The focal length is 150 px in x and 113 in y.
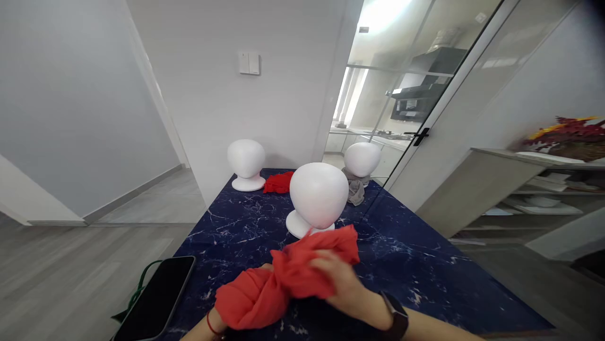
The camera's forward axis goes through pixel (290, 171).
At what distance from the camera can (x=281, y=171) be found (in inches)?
35.55

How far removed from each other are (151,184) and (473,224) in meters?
3.336

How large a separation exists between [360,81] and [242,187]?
144.51 inches

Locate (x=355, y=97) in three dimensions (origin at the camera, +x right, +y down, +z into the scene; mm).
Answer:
(1335, -2006, 3004)

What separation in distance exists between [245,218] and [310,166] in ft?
1.104

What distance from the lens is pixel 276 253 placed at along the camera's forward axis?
0.931 ft

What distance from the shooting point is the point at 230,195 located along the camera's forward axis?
25.09 inches

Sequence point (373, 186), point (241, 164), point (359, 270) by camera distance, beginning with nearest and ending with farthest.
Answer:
1. point (359, 270)
2. point (241, 164)
3. point (373, 186)

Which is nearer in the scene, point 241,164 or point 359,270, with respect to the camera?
point 359,270

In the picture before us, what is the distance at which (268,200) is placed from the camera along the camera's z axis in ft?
2.021

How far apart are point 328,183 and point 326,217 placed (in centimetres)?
11.1

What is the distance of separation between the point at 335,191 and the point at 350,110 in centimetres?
341.7

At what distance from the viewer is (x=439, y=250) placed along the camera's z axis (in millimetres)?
440

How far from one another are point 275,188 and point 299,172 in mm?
295

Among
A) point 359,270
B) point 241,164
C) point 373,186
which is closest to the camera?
point 359,270

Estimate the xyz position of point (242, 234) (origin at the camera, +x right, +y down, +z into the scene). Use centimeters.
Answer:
(-14.6, 25.9, 44.9)

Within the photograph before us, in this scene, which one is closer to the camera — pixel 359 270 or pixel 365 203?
pixel 359 270

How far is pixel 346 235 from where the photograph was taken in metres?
0.313

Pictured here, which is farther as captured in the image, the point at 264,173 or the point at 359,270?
the point at 264,173

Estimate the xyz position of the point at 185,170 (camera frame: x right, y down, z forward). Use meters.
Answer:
(-1.685, -0.014, 2.350)

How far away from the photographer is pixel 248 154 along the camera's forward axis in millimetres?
586

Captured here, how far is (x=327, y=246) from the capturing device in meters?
0.293

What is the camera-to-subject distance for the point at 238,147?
0.583 meters
